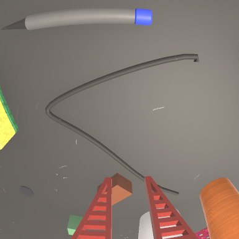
Question: Does the cup at pixel <229, 213> lie beyond 4 inches of the camera? (Y/N)
Answer: Y

Question: Does the block at pixel <119, 188> lie beyond 5 inches of the camera? (Y/N)
Answer: Y

Question: Does the cube at pixel <73, 223> lie beyond 15 inches of the camera? (Y/N)
Answer: N

Question: Does the marker at pixel <84, 17> lie beyond 1 inch of the camera? (Y/N)
Answer: Y

